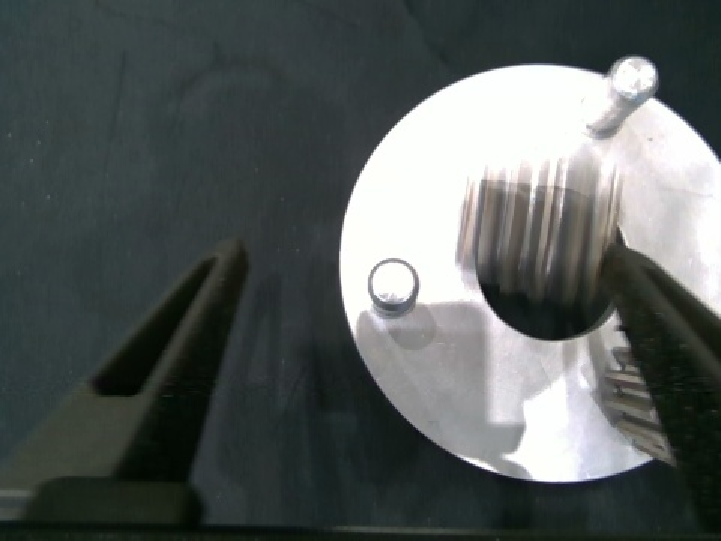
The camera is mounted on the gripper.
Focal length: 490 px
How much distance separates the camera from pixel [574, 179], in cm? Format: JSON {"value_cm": 15.6}
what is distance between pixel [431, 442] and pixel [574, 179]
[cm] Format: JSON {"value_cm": 9.8}
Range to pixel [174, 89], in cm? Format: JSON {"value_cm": 17.3}
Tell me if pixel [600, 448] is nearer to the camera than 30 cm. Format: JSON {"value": true}
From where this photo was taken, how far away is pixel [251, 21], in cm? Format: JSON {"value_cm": 17.6}
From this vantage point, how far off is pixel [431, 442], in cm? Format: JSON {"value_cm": 15.6}
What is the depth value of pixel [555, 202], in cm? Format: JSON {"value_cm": 15.3}
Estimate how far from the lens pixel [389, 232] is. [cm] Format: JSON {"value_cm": 15.7}
